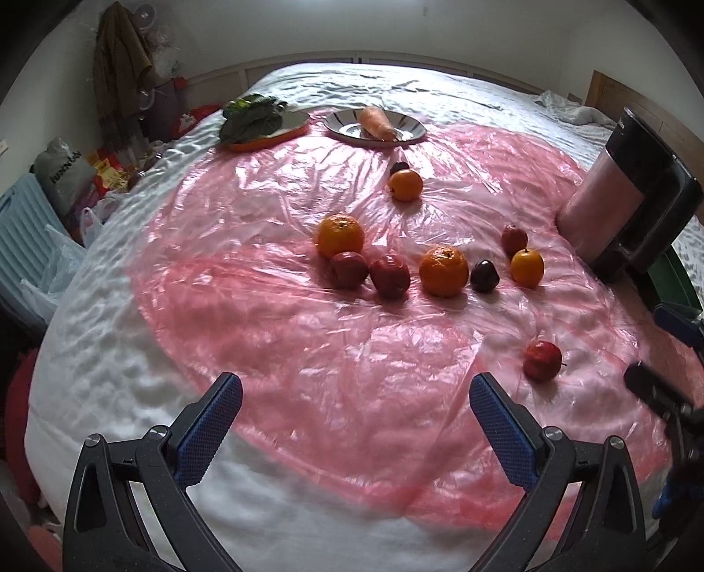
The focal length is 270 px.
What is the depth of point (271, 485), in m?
0.129
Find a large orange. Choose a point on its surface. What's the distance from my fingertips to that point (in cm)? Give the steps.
Where the fingertips would meet: pixel (353, 367), depth: about 13.1 cm
Large orange: pixel (443, 269), depth: about 21.5 cm
Forward = object depth - fingertip depth = 21.5 - 13.1 = 8.4 cm
Right of the fingertips: about 7.4 cm
Down from the fingertips: about -5.8 cm
Distance = sqrt(forward^2 + right^2 + down^2) = sqrt(8.4^2 + 7.4^2 + (-5.8)^2) = 12.6 cm
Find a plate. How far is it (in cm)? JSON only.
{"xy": [343, 124], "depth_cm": 47.2}
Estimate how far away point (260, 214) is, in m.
0.270
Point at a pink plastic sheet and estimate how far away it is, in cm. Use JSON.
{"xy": [355, 384], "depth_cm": 17.0}
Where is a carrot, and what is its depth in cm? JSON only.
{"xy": [372, 118], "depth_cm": 39.6}
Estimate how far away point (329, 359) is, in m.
0.182
